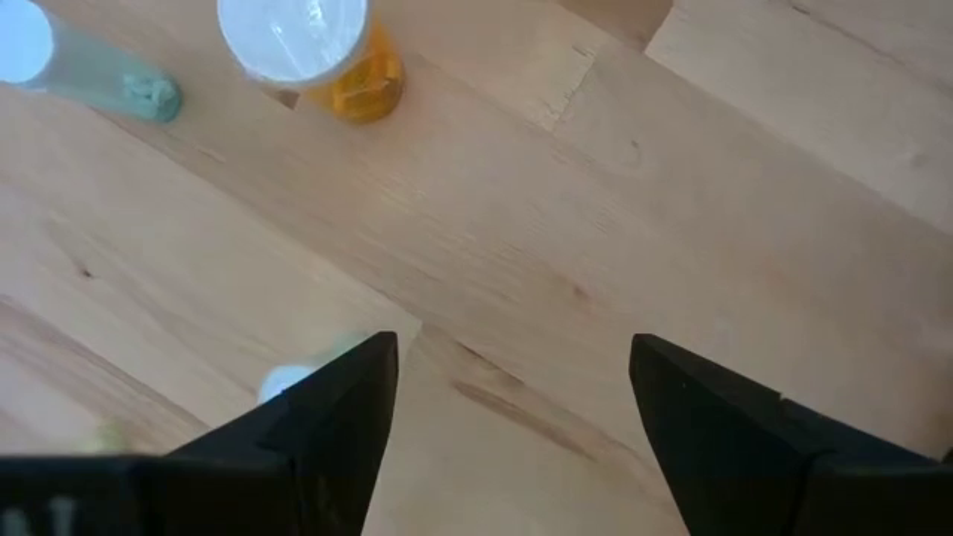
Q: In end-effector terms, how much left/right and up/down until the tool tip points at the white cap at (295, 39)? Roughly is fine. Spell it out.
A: Two inches left / three inches up.
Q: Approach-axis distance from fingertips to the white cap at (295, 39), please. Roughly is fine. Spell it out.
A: Two inches.
